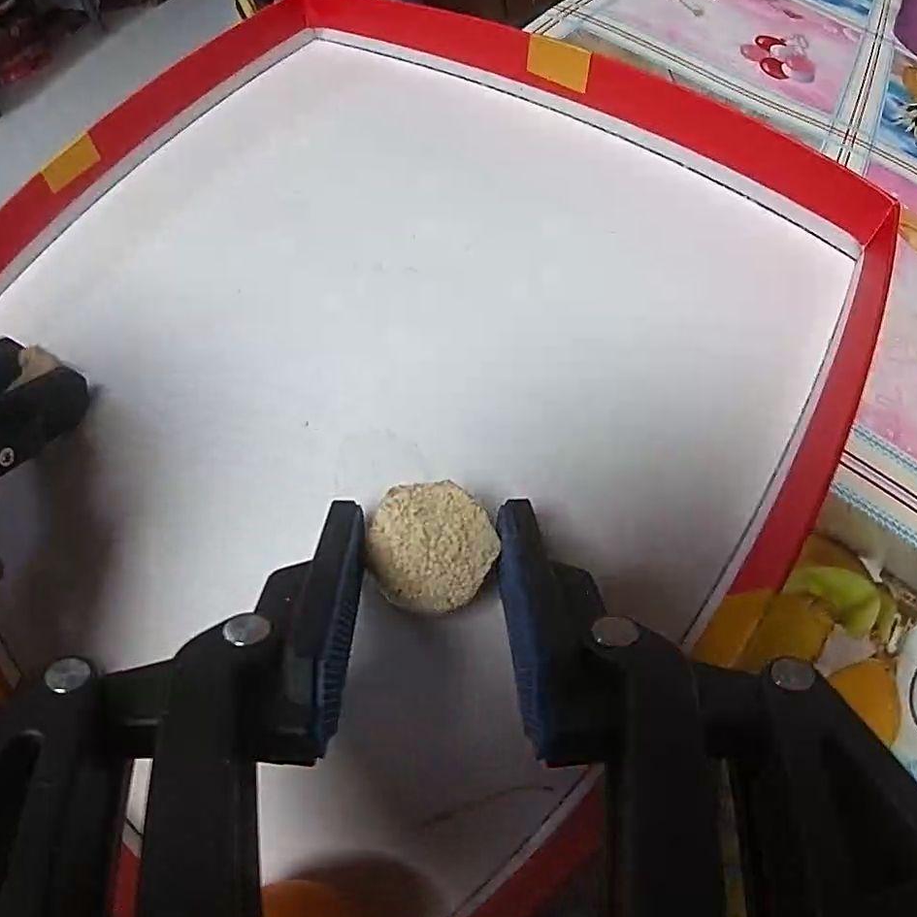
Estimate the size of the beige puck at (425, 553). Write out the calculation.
True size ≈ 2.7 cm
Edges: (399, 604), (460, 488)
Size in pixels = √((460 - 399)² + (604 - 488)²) = 131 px
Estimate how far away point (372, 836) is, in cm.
9.9
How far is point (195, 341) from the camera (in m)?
0.168
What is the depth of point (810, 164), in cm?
14.7
